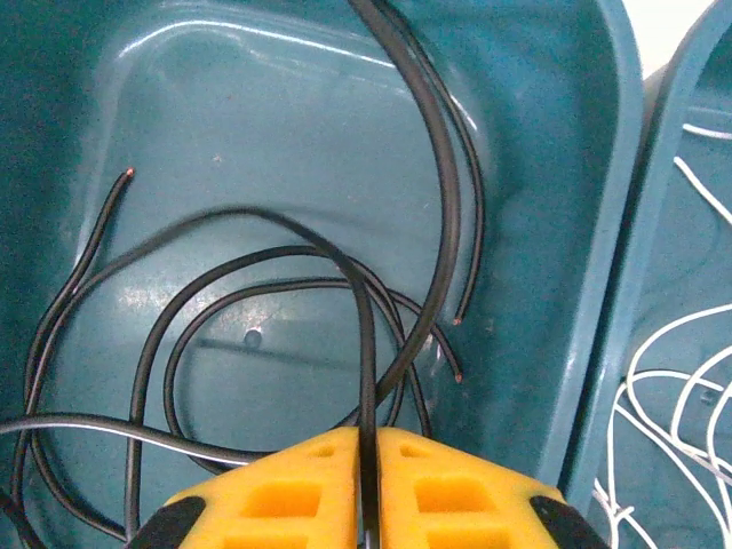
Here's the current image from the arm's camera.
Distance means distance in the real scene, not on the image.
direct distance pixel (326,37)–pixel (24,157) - 9.9 centimeters
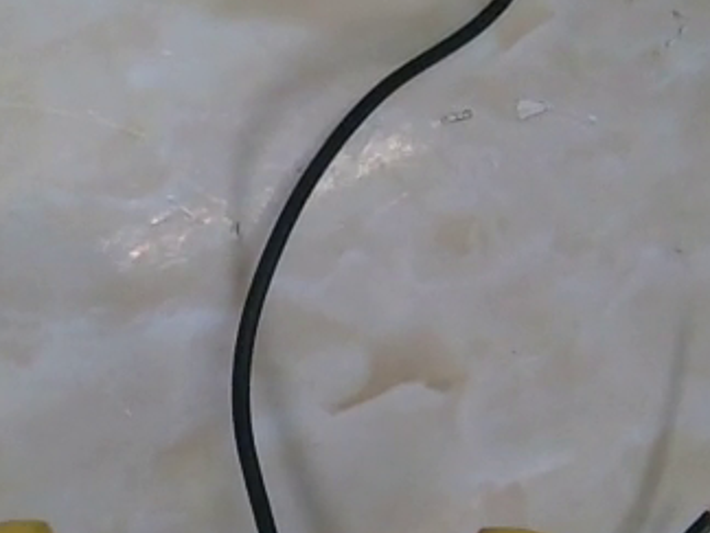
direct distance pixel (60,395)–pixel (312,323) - 4.7 centimeters
